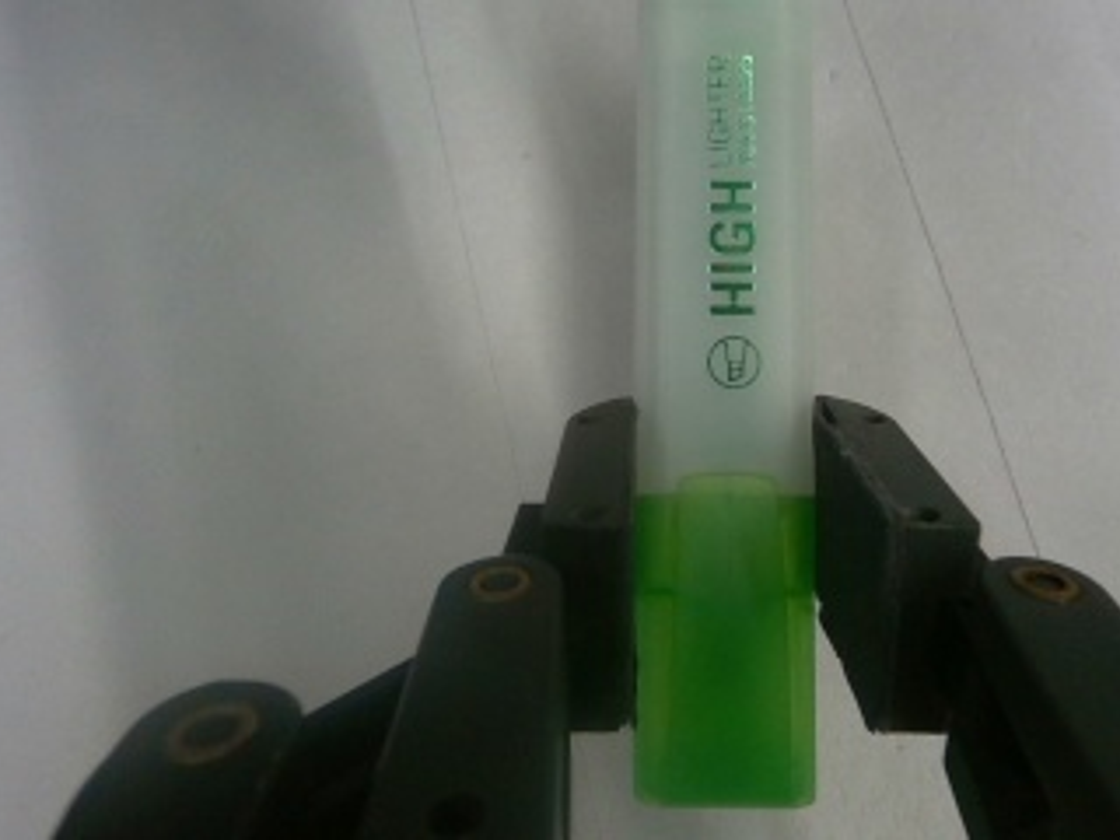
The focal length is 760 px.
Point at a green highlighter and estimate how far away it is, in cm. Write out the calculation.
Location: (726, 47)
Endpoints: (638, 402), (806, 402)
Apparent span = 806 - 638 = 168 px
Real span ≈ 1.9 cm
Distance = focal length × real span / apparent span = 760 × 1.9 / 168 = 8.6 cm
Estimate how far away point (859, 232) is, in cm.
15.5
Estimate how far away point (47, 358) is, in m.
0.139
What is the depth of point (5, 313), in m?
0.140
